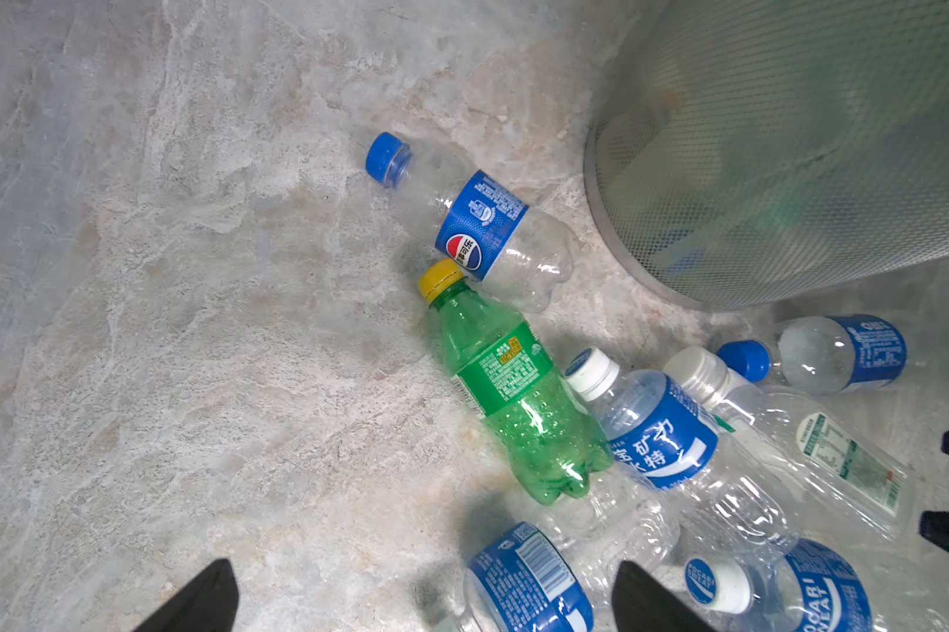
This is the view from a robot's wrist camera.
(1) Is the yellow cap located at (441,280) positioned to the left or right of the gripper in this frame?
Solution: Should be right.
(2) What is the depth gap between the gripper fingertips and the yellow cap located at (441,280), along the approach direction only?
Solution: Close to 185 millimetres.
